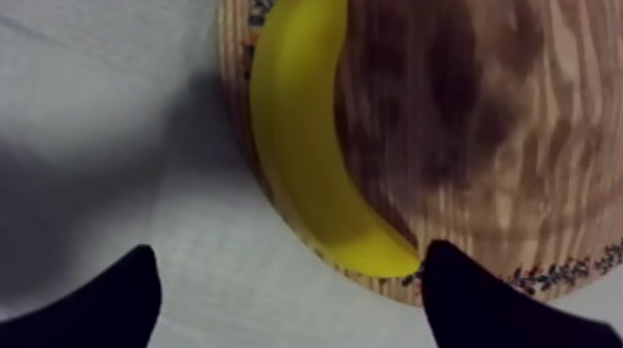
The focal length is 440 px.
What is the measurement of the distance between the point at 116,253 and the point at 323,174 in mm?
141

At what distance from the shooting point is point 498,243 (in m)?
0.218

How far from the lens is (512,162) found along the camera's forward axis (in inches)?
8.02

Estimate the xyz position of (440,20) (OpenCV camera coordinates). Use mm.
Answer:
(57, -68, 179)

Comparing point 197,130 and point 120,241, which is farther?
point 120,241

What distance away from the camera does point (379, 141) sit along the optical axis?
0.655 feet

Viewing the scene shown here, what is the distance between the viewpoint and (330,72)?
154 mm

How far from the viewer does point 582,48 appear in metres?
0.180

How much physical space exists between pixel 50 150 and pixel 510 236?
0.252 m

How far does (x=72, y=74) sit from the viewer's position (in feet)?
0.610

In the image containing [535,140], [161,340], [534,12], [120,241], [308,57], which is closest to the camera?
[308,57]

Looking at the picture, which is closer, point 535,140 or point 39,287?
point 535,140

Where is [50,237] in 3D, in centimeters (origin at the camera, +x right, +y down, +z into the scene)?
(-15.6, 3.9, 22.6)

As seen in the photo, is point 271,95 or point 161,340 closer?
point 271,95

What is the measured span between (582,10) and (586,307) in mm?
199

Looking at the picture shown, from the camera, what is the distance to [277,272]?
232 millimetres

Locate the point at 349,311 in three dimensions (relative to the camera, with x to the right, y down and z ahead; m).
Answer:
(0.022, 0.080, 0.244)

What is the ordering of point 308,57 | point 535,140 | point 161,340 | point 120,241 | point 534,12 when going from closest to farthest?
point 308,57 → point 534,12 → point 535,140 → point 120,241 → point 161,340

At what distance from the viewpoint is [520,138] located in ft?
0.653

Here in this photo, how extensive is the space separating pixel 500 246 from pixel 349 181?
0.107m

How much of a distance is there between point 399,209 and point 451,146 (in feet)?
0.132

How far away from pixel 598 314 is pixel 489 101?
19.6 cm

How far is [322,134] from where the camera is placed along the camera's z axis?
0.522 ft
